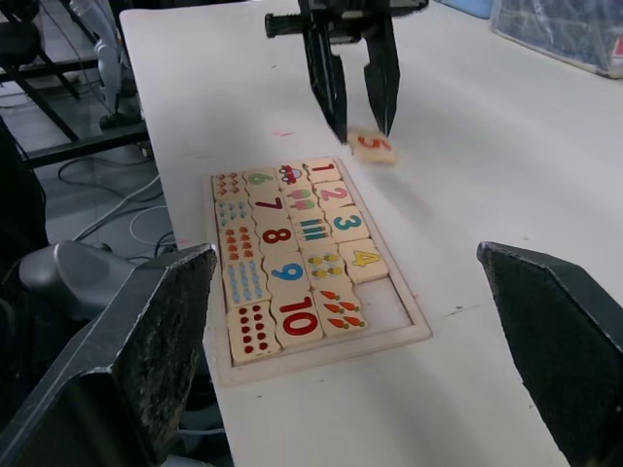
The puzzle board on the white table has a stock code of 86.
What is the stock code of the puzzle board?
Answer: The puzzle board's stock code is 86.
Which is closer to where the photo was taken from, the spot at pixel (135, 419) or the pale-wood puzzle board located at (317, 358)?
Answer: The spot at pixel (135, 419).
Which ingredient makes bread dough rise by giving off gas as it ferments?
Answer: Yeast
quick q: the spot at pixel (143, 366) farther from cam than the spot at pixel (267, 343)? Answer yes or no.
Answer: No.
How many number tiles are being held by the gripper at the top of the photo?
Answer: One tile
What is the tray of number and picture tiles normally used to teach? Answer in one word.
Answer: Counting
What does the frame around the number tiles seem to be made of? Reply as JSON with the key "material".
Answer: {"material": "wood"}
